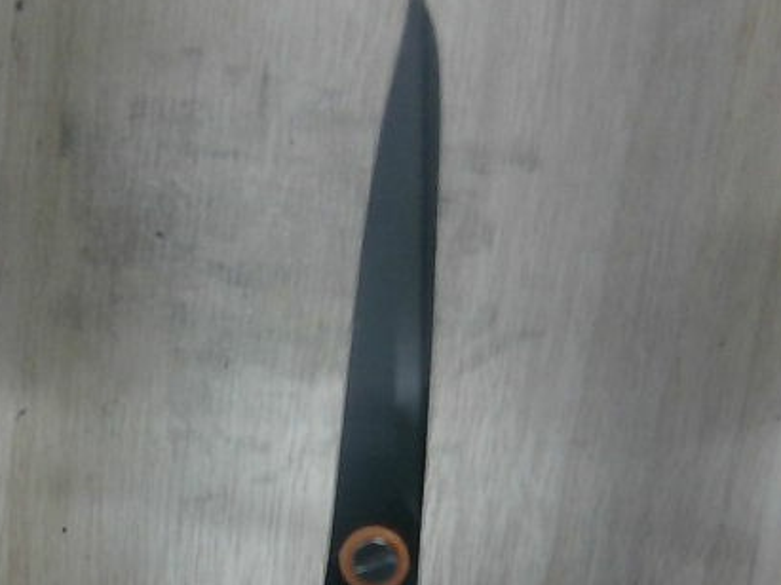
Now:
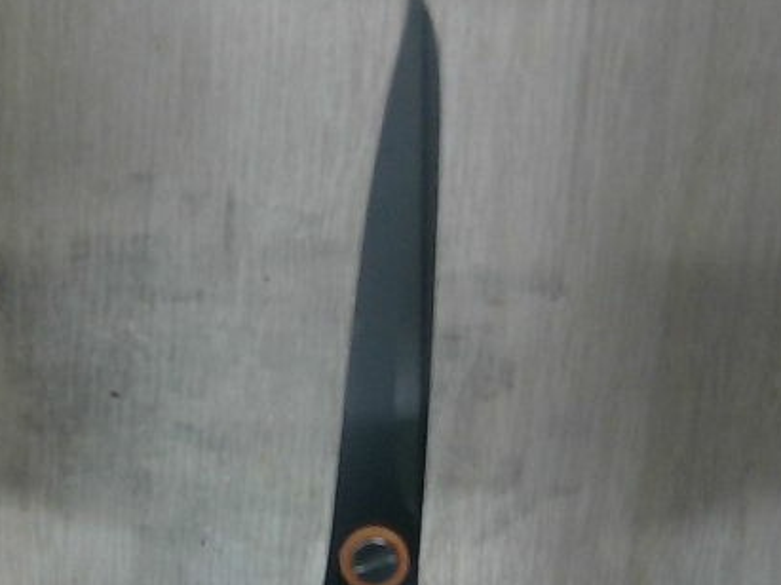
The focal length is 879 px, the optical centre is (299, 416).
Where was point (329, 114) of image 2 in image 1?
[352, 8]
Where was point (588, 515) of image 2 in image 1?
[549, 355]
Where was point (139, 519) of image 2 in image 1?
[174, 342]
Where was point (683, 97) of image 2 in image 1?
[645, 8]
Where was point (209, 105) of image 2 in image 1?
out of view
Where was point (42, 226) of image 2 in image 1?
[106, 89]
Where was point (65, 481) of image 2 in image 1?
[113, 307]
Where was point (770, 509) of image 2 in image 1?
[701, 359]
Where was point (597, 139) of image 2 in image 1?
[573, 39]
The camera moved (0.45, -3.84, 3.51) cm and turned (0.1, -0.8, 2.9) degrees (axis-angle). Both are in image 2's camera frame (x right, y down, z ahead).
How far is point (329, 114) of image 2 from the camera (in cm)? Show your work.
Same point in image 1: (352, 8)
Lens distortion: small
With the camera's turn undone = (352, 8) rotated by (-0.1, 0.8, -2.9) degrees = (344, 7)
Disparity in y = 7 − 114 = -107 px
Pixels from centre = 7 − 416 = -409 px
Depth = (focal length × move down − pixels from centre × move ahead) / disparity = (879 × (-3.84) − (-409) × 3.51) / (-107) = (-3375.36 − (-1435.59)) / (-107) = -1939.77 / (-107) = 18.1 cm
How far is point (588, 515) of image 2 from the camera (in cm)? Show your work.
Same point in image 1: (549, 355)
Lens distortion: small
With the camera's turn undone = (549, 355) rotated by (-0.1, 0.8, -2.9) degrees = (559, 343)
Disparity in y = 343 − 515 = -172 px
Pixels from centre = 343 − 416 = -73 px
Depth = (focal length × move down − pixels from centre × move ahead) / disparity = (879 × (-3.84) − (-73) × 3.51) / (-172) = (-3375.36 − (-256.23)) / (-172) = -3119.13 / (-172) = 18.1 cm
